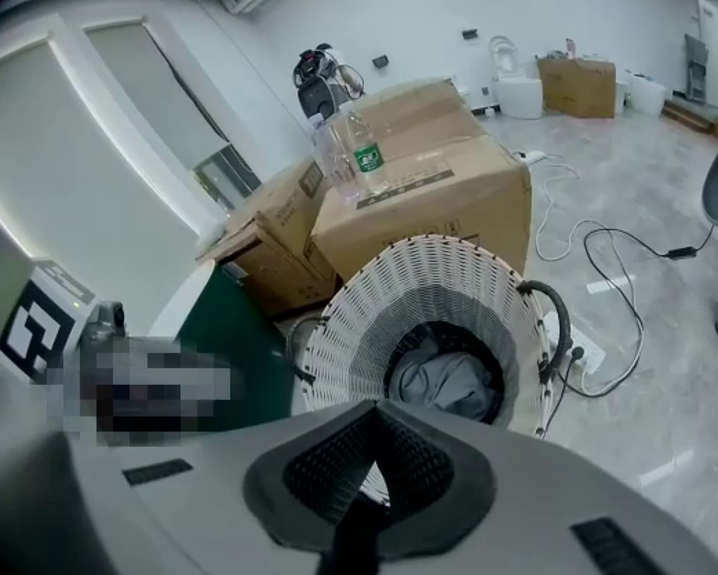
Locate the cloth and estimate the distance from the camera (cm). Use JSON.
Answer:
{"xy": [449, 379], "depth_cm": 41.0}

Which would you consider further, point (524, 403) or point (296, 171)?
point (296, 171)

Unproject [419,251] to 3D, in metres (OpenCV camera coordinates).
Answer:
(0.129, -0.078, 0.431)

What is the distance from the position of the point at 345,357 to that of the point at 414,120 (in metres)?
0.783

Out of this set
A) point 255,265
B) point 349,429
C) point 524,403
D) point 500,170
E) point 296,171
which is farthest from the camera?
point 296,171

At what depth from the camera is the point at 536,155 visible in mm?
1003

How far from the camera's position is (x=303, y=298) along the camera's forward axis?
3.160ft

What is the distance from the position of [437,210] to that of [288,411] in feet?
2.779

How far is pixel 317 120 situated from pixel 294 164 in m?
0.798

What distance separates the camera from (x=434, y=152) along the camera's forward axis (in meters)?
0.549

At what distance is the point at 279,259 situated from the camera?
2.567 ft

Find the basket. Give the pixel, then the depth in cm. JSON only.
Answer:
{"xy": [378, 299], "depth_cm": 47.3}

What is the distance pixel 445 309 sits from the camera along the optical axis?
0.508 metres

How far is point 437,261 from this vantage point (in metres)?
0.425

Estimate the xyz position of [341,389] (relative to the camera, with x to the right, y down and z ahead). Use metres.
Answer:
(-0.039, 0.206, 0.394)

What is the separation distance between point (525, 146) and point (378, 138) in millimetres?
1428

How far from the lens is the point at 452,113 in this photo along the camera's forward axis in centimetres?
54.5

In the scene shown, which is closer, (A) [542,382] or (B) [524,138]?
(A) [542,382]

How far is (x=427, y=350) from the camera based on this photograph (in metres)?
0.558
